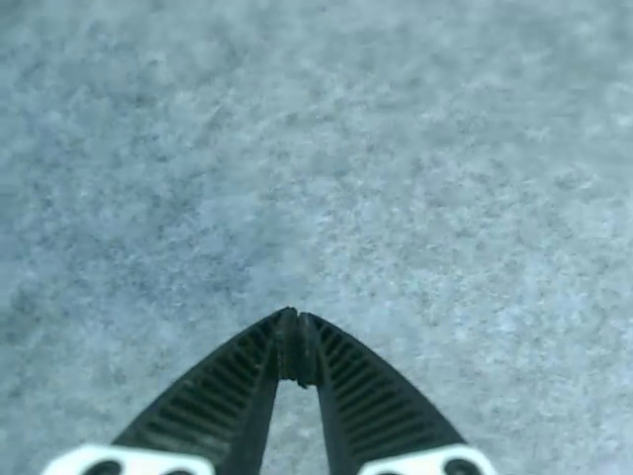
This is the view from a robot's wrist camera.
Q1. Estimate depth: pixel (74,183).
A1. In camera coordinates, pixel (74,183) has a depth of 128 millimetres.

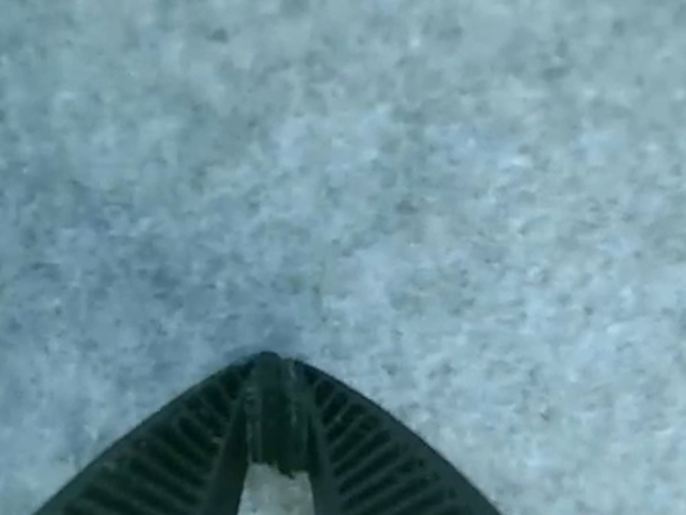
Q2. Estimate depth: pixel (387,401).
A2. In camera coordinates, pixel (387,401) has a depth of 114 millimetres.

